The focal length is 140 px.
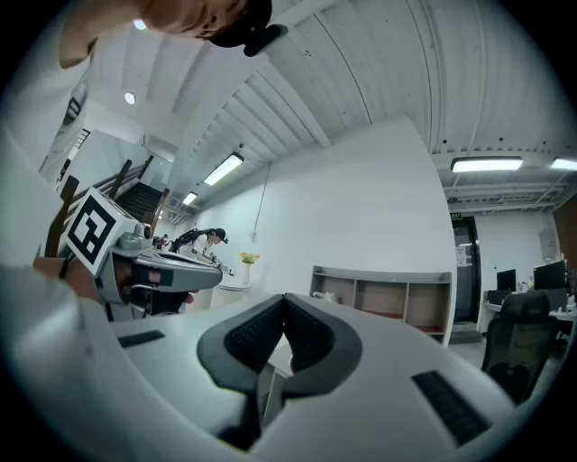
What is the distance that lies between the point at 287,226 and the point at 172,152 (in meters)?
2.88

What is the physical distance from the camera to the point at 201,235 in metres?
1.29

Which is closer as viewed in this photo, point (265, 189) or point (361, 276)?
point (361, 276)

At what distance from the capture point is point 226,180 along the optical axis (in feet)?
9.65

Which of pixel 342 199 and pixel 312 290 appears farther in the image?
pixel 342 199

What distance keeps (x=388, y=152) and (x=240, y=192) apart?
2.49 metres

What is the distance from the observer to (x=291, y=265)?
4.231 feet

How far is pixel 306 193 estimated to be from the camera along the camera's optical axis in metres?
1.47

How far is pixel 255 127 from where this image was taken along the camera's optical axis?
1.60 metres

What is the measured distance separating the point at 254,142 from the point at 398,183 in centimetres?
193.3

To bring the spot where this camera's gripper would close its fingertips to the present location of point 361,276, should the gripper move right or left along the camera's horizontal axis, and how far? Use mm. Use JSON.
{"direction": "right", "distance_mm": 513}

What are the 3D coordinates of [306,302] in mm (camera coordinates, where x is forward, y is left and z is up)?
(93, -13, -56)

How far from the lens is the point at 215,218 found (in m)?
3.13

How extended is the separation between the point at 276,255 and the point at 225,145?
76.97 inches

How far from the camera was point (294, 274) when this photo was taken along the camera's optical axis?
1.24 metres

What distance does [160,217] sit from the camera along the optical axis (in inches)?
173.06

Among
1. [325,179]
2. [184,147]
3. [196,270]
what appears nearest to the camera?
[196,270]

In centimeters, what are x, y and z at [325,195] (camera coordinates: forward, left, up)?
(131.2, -36.8, 32.1)

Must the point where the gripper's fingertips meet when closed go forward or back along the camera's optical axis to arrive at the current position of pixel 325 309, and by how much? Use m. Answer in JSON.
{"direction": "back", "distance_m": 0.025}

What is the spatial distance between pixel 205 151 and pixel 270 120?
1421 mm

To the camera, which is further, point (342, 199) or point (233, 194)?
point (233, 194)

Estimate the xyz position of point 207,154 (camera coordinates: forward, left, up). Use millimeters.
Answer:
(2166, 1503, 1367)

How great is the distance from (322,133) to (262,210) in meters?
1.24

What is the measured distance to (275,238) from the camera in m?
1.55

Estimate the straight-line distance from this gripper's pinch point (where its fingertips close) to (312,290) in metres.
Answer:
0.95

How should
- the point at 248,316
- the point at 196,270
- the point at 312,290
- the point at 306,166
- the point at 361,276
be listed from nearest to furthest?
the point at 248,316, the point at 196,270, the point at 361,276, the point at 312,290, the point at 306,166

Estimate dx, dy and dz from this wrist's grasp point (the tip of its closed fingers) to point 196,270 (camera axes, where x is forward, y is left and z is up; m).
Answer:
(0.033, 0.101, 0.003)
